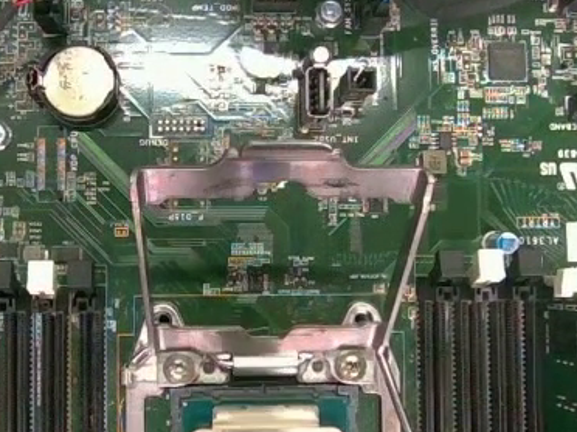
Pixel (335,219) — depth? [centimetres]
17.7 centimetres
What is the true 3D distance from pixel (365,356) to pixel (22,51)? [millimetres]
129 millimetres
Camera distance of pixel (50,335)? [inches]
6.3 inches
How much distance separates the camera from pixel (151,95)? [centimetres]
17.4 centimetres
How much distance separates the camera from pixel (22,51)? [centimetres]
17.1 centimetres
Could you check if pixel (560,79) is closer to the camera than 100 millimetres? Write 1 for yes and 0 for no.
0
